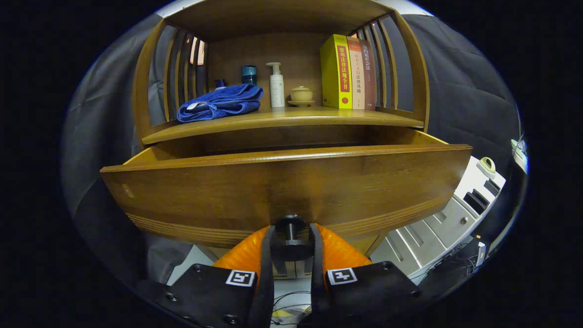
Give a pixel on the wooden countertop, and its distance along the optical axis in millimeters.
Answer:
(288,117), 229 millimeters

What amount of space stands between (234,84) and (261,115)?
360 mm

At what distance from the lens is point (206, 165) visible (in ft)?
0.372

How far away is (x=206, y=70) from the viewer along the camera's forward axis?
443mm

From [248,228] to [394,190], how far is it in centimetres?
15.8

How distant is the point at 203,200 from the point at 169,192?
0.040 metres

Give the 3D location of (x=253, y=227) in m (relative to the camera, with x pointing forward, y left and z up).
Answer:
(0.145, 0.038, -0.072)

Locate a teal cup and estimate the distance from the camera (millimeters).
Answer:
(249, 75), 463 millimeters

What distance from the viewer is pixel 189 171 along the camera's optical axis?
0.375 feet

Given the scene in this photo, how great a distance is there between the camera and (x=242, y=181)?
12.2cm

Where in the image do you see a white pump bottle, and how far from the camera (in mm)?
(277, 84), 495 mm

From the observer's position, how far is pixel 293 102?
510 millimetres

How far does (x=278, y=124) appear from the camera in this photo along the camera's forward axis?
22.9cm

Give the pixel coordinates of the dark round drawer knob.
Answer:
[290, 239]

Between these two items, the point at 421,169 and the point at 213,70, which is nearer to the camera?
the point at 421,169

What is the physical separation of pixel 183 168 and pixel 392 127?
0.387 metres

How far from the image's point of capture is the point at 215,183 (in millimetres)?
121

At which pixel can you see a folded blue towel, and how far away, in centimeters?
(222, 103), 29.9 centimeters

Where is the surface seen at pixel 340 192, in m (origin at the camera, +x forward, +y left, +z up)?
(0.135, -0.043, -0.028)

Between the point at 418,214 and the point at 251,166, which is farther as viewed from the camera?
the point at 418,214

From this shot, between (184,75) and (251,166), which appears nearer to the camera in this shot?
(251,166)

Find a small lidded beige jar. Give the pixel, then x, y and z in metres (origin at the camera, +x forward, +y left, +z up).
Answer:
[301, 94], at (0.492, -0.032, 0.264)

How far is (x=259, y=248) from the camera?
0.100 meters
